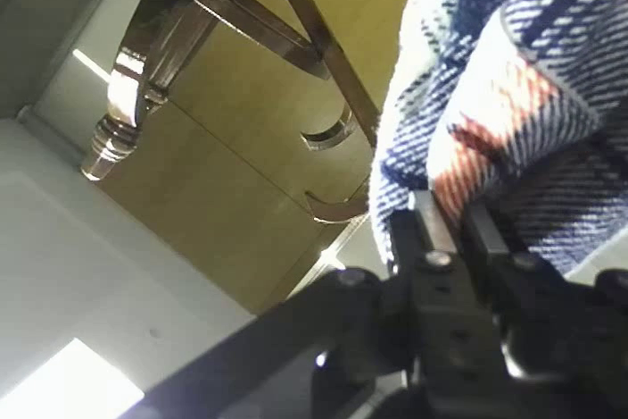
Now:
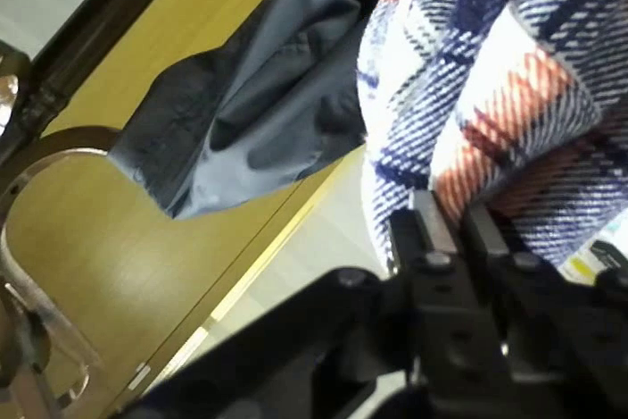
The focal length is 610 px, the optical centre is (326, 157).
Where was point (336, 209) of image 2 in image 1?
hidden
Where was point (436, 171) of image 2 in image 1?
moved
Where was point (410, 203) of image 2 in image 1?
moved
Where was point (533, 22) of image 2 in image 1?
moved
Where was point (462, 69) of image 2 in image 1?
moved
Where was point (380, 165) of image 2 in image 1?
moved
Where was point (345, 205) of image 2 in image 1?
hidden
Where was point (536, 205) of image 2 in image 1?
moved
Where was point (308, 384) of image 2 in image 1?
on the gripper
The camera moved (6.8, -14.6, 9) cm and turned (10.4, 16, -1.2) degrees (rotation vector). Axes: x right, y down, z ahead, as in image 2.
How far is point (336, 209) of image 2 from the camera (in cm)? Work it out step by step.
Same point in image 1: hidden, so can't triangulate
Estimated depth ~ 253.3 cm
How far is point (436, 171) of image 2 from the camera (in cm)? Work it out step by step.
Same point in image 1: it moved, so can't triangulate
Estimated depth ~ 15.6 cm
